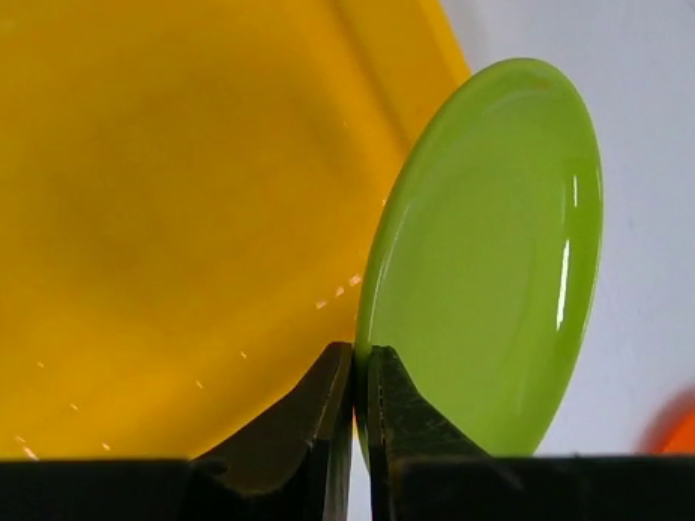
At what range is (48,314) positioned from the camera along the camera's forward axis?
28.1 cm

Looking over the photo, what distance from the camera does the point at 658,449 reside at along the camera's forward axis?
0.440 m

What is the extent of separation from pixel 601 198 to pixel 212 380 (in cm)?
20.9

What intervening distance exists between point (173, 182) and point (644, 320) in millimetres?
345

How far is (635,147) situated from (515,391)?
0.922 ft

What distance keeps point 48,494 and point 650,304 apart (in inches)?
18.31

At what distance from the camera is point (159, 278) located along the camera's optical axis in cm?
29.8

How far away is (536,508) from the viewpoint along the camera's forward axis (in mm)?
30

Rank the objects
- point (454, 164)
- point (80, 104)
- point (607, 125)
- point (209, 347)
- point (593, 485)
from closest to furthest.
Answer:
point (593, 485) → point (454, 164) → point (80, 104) → point (209, 347) → point (607, 125)

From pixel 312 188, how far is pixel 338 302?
6.5 centimetres

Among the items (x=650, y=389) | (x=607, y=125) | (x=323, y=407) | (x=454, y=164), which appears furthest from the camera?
(x=650, y=389)

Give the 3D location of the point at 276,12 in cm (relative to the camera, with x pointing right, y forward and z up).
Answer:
(-3.6, 31.3, 12.8)

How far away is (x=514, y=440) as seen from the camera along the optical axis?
0.678ft

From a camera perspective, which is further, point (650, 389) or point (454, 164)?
point (650, 389)

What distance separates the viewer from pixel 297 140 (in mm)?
320

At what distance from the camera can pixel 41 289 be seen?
27.9cm

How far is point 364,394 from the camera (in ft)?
0.420

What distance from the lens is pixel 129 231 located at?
11.50 inches

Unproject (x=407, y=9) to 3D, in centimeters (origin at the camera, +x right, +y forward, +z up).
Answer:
(2.9, 28.0, 11.7)

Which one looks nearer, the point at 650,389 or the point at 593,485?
the point at 593,485

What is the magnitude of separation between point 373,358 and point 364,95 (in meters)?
0.228

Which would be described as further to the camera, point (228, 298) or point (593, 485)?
point (228, 298)

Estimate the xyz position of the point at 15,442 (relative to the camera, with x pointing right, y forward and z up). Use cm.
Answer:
(-15.5, 27.8, -8.5)
